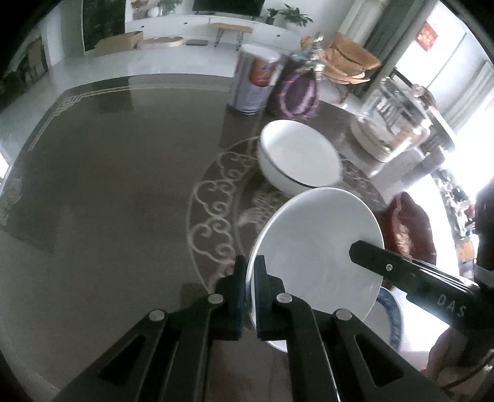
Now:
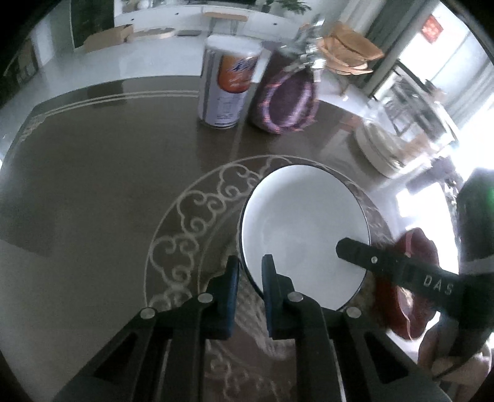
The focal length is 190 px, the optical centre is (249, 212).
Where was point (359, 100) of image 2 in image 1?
[357, 106]
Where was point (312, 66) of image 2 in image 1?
[315, 69]
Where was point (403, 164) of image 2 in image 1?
[392, 149]
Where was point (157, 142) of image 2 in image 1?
[198, 118]
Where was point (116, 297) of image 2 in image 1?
[160, 226]
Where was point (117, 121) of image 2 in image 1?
[160, 102]
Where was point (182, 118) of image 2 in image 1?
[216, 104]
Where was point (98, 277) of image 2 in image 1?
[143, 210]
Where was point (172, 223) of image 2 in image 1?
[214, 171]
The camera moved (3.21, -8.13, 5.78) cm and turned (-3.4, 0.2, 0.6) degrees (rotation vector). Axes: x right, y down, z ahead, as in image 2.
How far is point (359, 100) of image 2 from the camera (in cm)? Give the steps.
In image 1: (357, 106)
Lens distortion: too large to triangulate
Estimated depth ≈ 160.0 cm
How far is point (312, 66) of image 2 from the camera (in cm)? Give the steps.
In image 1: (315, 69)
Lens distortion: too large to triangulate
Estimated depth ≈ 15.3 cm
